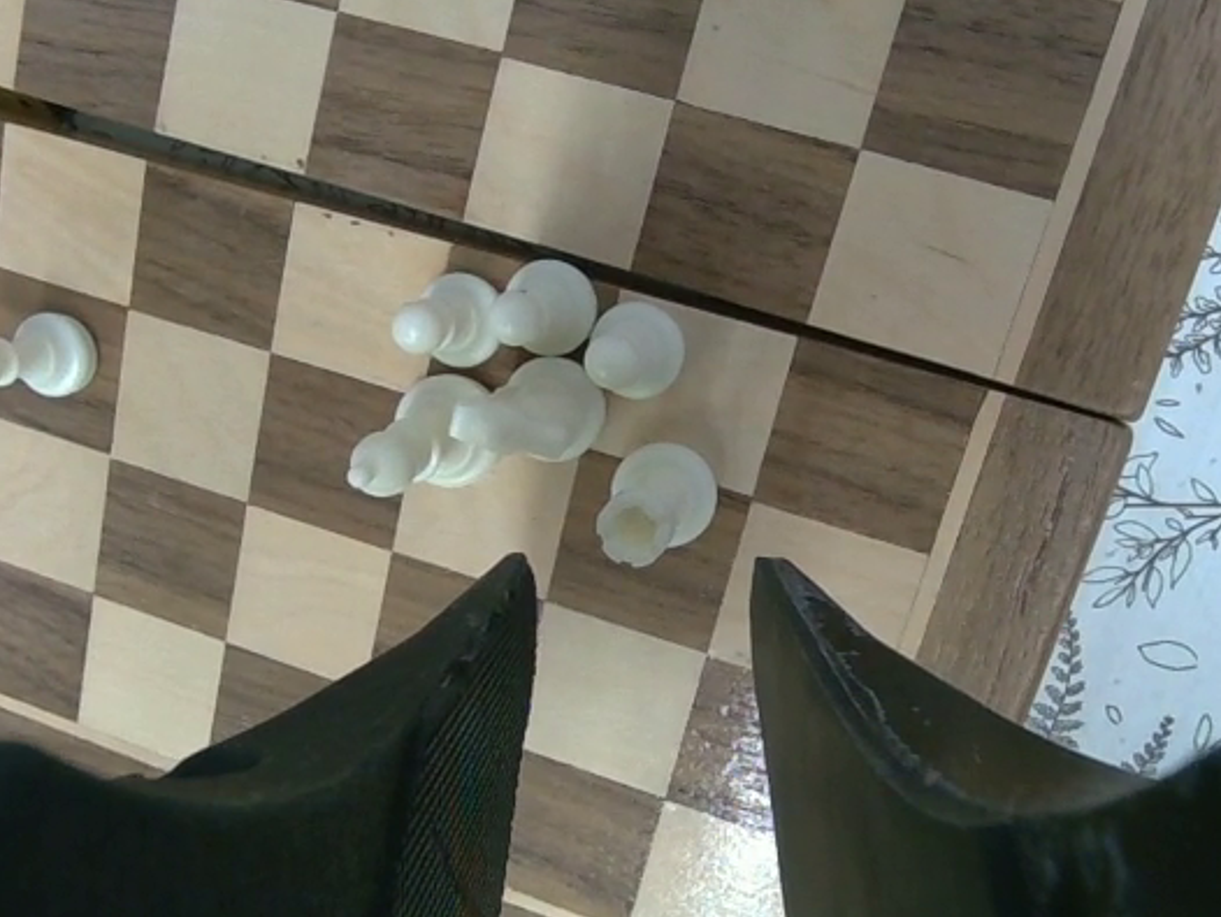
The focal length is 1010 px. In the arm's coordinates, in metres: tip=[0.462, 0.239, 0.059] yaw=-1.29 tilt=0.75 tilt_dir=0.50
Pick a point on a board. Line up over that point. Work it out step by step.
Board: pixel (1050, 351)
Spot straight below the gripper: (645, 577)
Offset right in the picture ≈ 0.060 m
Offset up in the picture ≈ 0.033 m
Picture right, in the arm's axes = (cos(yaw), sin(yaw)) = (cos(-1.29), sin(-1.29)) = (0.277, -0.961)
Picture up, in the arm's axes = (-sin(yaw), cos(yaw)) = (0.961, 0.277)
Move = offset right × picture right + offset up × picture up = 0.060 × (0.277, -0.961) + 0.033 × (0.961, 0.277) = (0.048, -0.049) m
New position = tip + move = (0.462, 0.239) + (0.048, -0.049) = (0.510, 0.190) m
Distance to move = √(0.048² + (-0.049)²) = 0.069 m
Lined up already (within 0.02 m)? 0.069 ≥ 0.02, so no
